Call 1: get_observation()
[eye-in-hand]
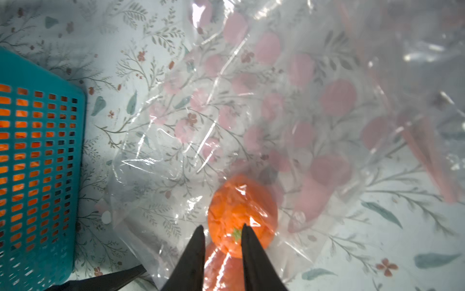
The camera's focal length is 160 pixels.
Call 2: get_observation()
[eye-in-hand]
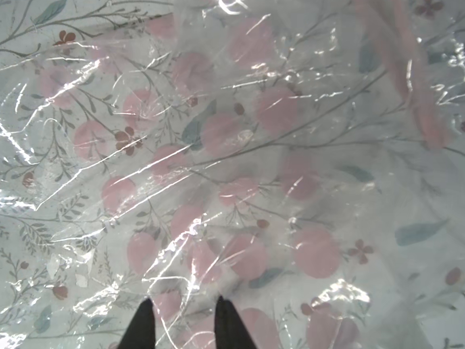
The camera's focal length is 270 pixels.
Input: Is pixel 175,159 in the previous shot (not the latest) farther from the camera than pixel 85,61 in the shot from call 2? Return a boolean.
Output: True
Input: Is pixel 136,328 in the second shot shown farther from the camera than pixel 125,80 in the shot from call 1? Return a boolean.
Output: False
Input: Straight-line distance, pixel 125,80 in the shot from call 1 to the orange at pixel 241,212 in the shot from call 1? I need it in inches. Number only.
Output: 8.6
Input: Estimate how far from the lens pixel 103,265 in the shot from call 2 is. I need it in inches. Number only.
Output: 7.3
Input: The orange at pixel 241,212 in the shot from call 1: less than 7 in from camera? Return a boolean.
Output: True
